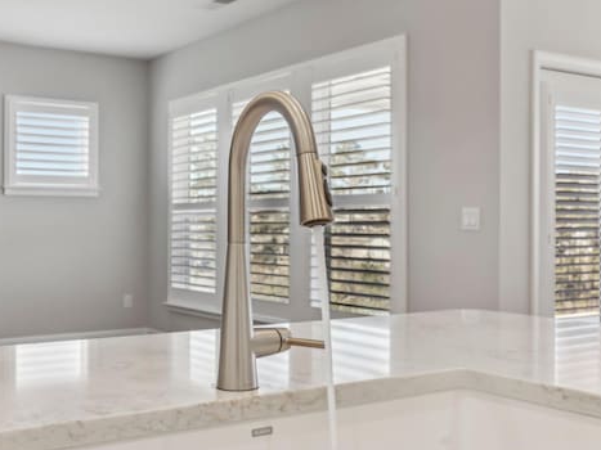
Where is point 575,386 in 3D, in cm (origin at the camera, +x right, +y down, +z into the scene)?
(40, 24, 111)

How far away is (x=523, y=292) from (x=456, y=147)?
33.2 inches

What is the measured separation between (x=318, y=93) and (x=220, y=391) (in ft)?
13.2

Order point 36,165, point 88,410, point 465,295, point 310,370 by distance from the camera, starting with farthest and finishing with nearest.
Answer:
point 36,165
point 465,295
point 310,370
point 88,410

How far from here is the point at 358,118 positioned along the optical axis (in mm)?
4593

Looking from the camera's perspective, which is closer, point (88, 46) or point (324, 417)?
point (324, 417)

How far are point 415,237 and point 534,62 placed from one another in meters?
1.12

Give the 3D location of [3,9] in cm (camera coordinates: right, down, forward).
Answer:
(-215, -156, 536)

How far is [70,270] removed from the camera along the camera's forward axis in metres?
6.67

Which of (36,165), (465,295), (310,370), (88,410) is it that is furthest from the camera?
(36,165)

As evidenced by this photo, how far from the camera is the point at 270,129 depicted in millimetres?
5357

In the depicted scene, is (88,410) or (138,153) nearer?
(88,410)

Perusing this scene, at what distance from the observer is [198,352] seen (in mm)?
1377

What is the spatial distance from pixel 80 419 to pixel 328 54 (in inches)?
166

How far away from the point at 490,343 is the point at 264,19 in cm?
438

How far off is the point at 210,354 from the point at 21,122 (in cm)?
561

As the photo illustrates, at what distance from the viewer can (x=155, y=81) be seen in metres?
7.00

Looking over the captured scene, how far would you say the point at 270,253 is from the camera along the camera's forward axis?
538cm

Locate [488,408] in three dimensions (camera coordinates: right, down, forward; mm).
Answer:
(295, 289, 1190)

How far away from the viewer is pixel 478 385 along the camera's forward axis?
4.00 feet

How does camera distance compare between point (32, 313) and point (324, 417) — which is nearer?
point (324, 417)

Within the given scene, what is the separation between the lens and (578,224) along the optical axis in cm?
428

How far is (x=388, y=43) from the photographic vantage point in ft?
14.5
